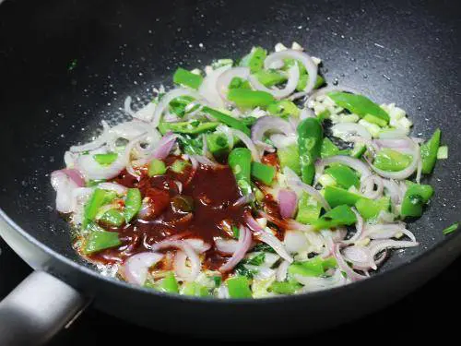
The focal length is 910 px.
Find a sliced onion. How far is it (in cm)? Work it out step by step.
Location: (346, 162)
Opposite edges: (317, 161), (369, 168)
Size in pixels = √((369 - 317)² + (168 - 161)²) = 52 px
True size ≈ 3.0 cm
Distance = focal length × true size / size in pixels = 910 × 3.0 / 52 = 52.5 cm
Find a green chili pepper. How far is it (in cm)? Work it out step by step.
Location: (309, 147)
Opposite edges: (306, 183), (311, 118)
Size in pixels = √((311 - 306)² + (183 - 118)²) = 65 px
True size ≈ 3.7 cm
Distance = focal length × true size / size in pixels = 910 × 3.7 / 65 = 51.8 cm
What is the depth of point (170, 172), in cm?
51.8
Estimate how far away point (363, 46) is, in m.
0.572
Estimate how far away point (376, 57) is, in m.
0.569
